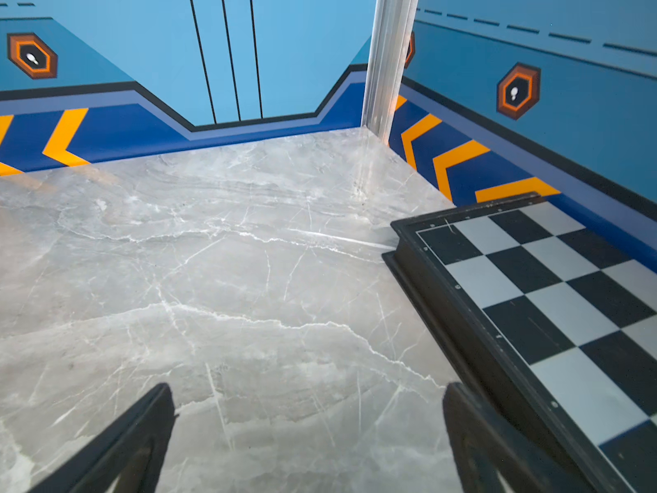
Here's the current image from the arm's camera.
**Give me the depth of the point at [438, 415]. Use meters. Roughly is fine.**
0.18 meters.

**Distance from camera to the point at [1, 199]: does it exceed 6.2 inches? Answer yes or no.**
yes

